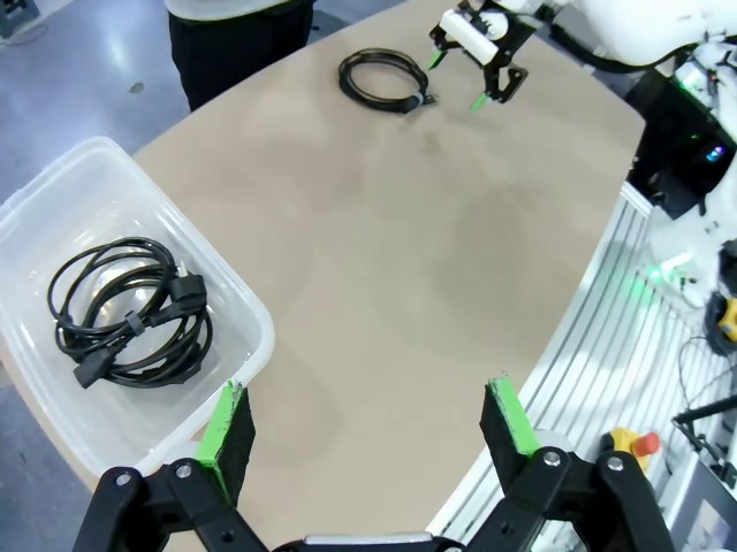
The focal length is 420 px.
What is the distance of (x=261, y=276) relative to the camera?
0.475m

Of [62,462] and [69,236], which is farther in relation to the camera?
[62,462]

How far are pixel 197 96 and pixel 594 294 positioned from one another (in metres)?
0.964

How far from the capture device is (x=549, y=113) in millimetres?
702

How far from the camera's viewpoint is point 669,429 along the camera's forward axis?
0.644m

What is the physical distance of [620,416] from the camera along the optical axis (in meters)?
0.639

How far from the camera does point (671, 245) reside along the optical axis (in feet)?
2.437

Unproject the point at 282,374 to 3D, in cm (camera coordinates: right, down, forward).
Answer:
(-8.9, 9.6, 43.5)

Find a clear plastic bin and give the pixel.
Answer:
(248, 299)

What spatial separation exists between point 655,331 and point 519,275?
1.508 ft

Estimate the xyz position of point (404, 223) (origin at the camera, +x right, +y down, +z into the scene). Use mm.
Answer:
(50, -79, 537)

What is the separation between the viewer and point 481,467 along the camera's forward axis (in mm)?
571

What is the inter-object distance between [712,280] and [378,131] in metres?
0.823

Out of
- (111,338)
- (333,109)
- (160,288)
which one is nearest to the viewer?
(111,338)

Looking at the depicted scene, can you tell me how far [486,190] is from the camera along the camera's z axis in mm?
587

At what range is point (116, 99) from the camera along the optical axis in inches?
64.77

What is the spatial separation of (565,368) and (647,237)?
42.5 cm

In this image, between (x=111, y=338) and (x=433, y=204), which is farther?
(x=433, y=204)
